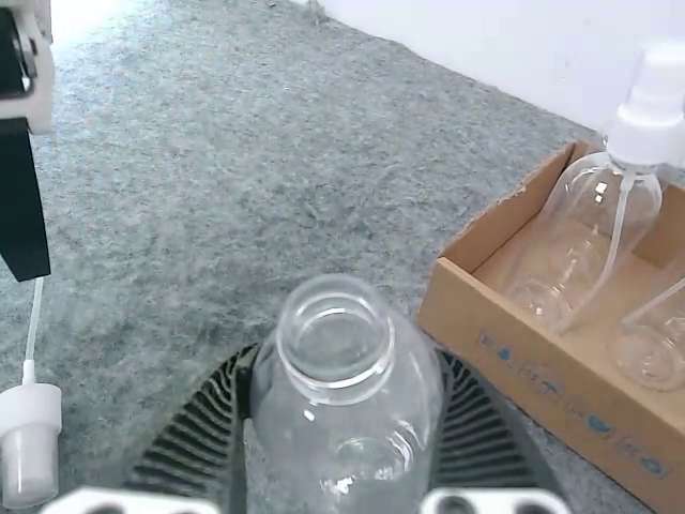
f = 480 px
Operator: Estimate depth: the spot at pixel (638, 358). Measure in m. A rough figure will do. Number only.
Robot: 0.26
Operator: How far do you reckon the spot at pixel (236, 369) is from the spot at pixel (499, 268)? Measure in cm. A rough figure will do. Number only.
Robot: 21
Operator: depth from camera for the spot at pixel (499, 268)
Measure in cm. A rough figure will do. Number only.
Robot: 29
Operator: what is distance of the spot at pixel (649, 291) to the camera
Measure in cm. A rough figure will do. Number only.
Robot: 29
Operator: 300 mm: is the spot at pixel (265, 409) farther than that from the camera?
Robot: No.
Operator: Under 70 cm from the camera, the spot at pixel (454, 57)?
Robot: Yes.
